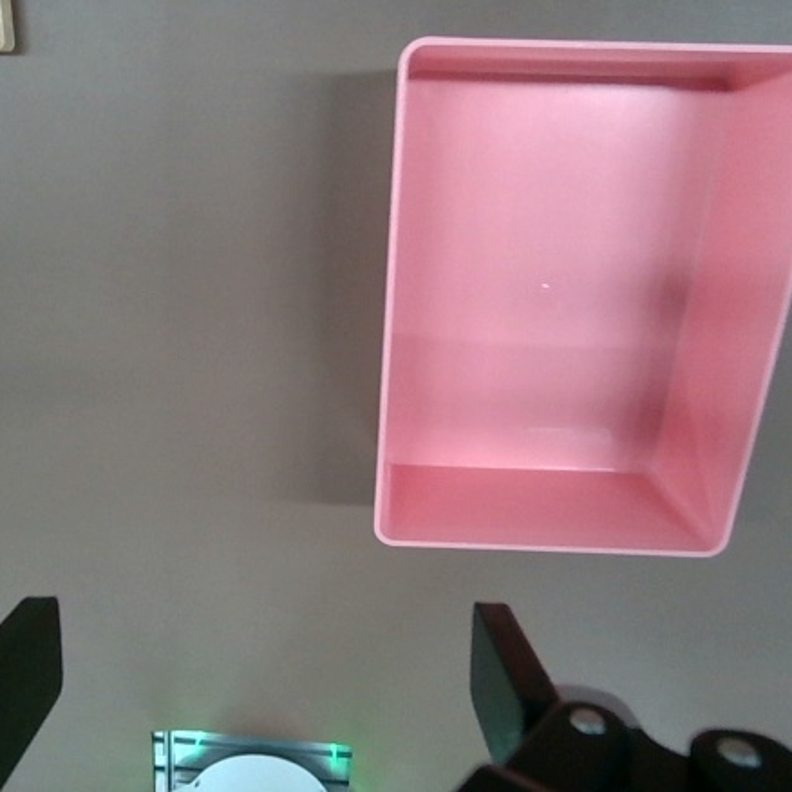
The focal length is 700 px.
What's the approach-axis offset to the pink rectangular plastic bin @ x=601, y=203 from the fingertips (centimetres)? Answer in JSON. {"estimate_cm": 34.7}
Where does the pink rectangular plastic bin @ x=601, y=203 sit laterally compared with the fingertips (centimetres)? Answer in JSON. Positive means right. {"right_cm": 21.4}
